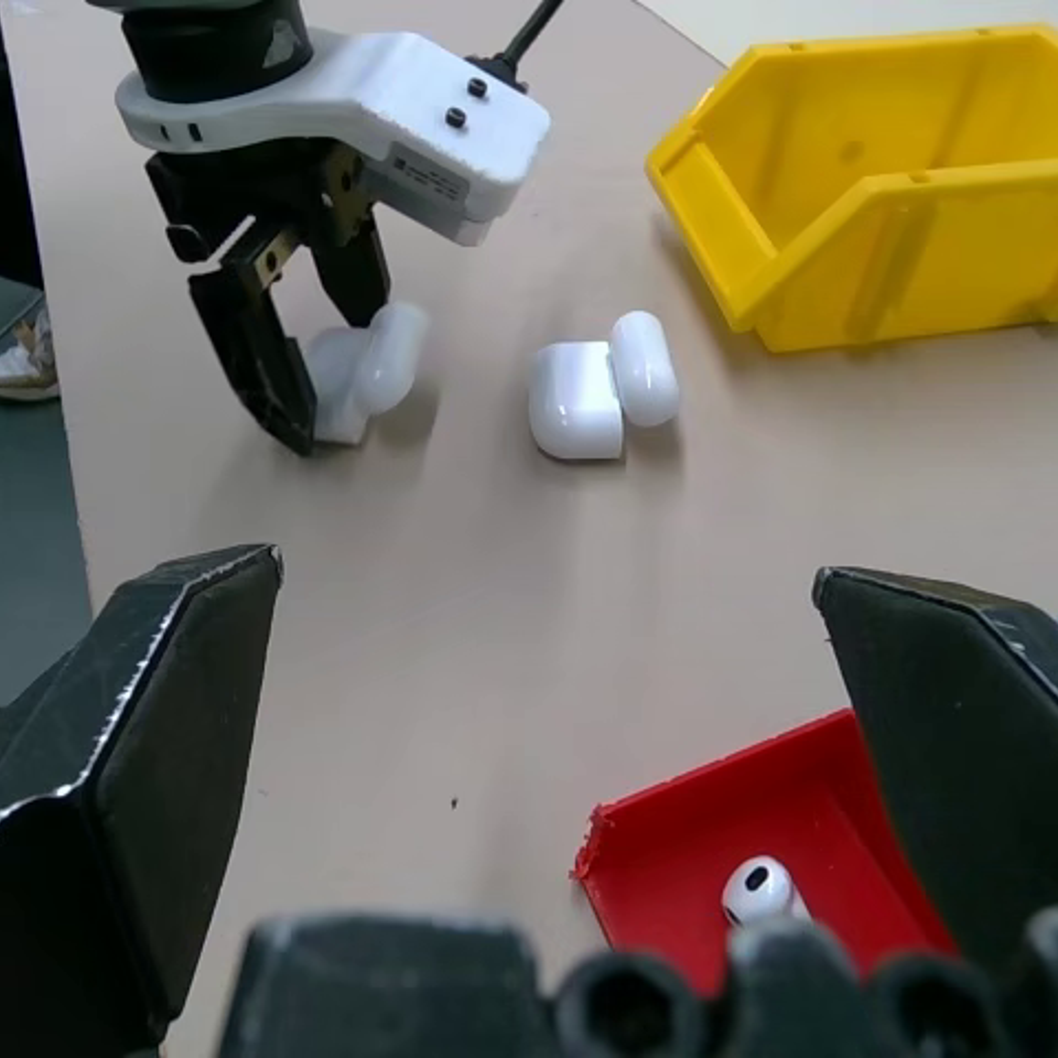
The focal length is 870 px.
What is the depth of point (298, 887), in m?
0.208
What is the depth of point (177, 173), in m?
0.244
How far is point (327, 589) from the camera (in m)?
0.267
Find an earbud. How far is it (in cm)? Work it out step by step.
Position in the image: (759, 891)
Endpoints: (724, 894), (794, 885)
Span in the image = √((794 - 724)² + (894 - 885)²) = 71 px
Physical span ≈ 1.6 cm
Depth = focal length · physical span / span in the image = 870 · 1.6 / 71 = 19.6 cm
